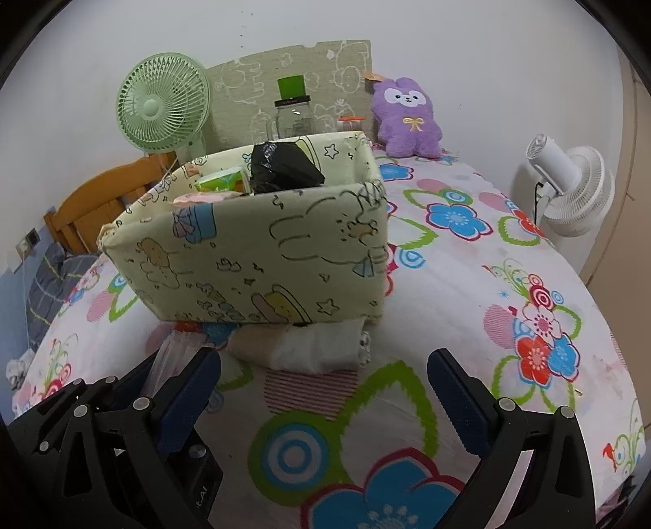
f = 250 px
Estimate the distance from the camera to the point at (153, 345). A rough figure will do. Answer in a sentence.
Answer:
The photo places the point at (153, 345) at a depth of 17 centimeters.
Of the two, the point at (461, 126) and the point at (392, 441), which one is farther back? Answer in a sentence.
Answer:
Between the point at (392, 441) and the point at (461, 126), the one that lies farther from the camera is the point at (461, 126).
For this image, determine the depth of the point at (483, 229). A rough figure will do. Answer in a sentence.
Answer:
Looking through the camera, the point at (483, 229) is about 24 centimeters away.
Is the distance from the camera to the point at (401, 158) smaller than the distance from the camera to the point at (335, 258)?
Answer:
nope
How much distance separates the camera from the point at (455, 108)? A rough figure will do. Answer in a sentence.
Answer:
The camera is separated from the point at (455, 108) by 46 centimeters.
